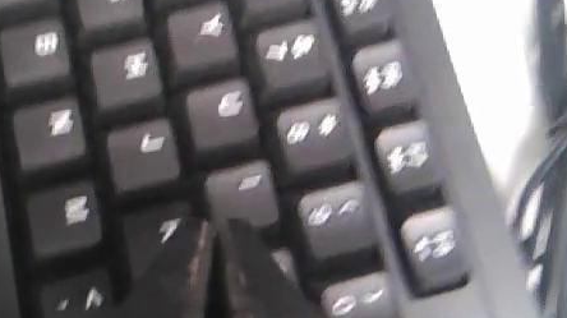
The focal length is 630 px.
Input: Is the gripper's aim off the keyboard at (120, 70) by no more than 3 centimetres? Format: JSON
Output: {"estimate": false}
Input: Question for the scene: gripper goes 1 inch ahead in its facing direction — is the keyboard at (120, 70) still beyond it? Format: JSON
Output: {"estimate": true}
